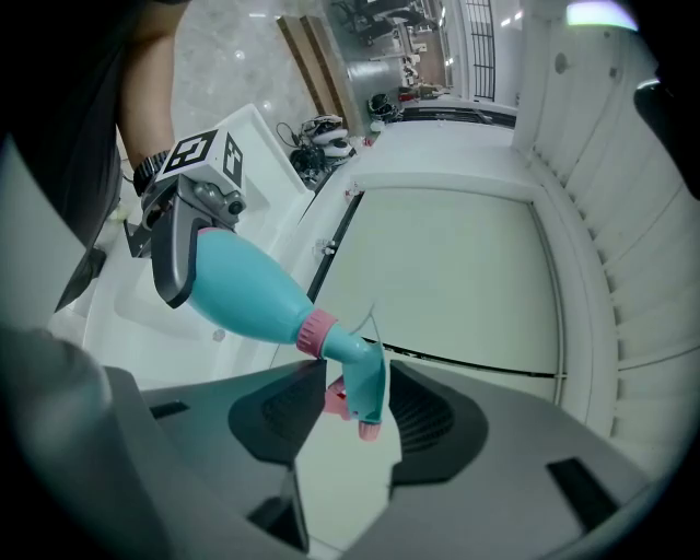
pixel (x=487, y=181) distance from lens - 4.4 ft.
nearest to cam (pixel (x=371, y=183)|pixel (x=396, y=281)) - Pixel (x=396, y=281).
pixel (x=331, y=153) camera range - 5.9 ft.
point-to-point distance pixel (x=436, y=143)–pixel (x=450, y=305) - 7.9 ft.
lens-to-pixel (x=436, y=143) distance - 6.2 ft.
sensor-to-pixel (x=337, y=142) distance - 5.6 ft.
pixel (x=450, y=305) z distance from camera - 3.5 ft.
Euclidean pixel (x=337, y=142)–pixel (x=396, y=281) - 6.1 ft.
